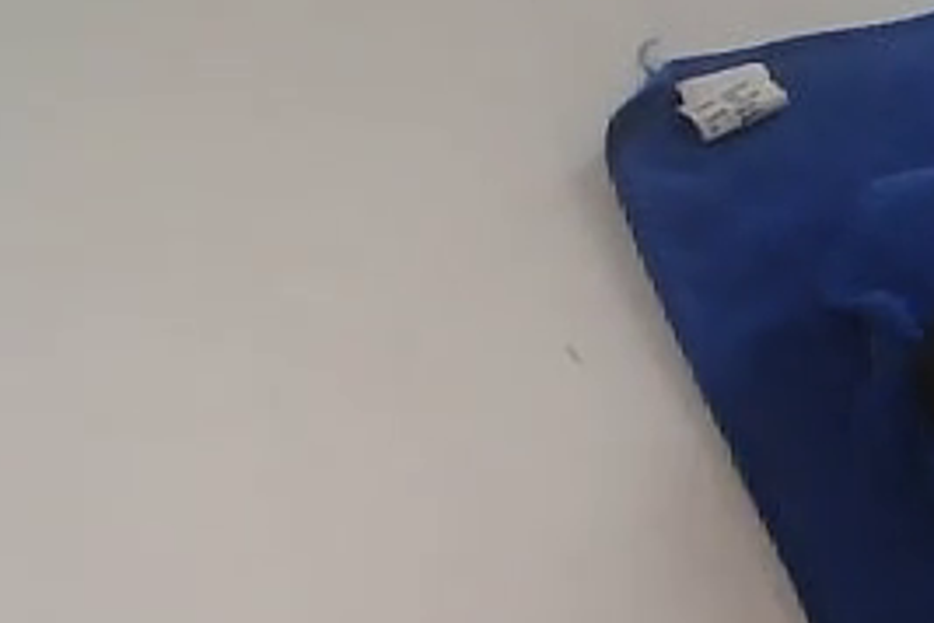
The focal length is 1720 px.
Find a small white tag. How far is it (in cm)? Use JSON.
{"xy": [736, 99], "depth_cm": 46.0}
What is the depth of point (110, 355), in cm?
41.4
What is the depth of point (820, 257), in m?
0.434
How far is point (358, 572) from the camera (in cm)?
38.8
